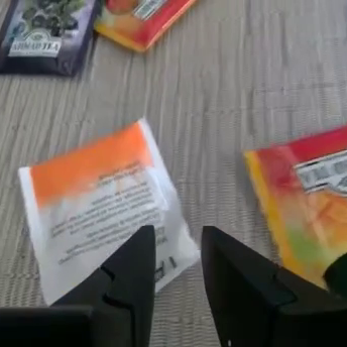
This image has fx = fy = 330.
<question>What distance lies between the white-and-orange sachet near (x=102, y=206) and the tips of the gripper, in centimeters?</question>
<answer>4.7 centimeters</answer>
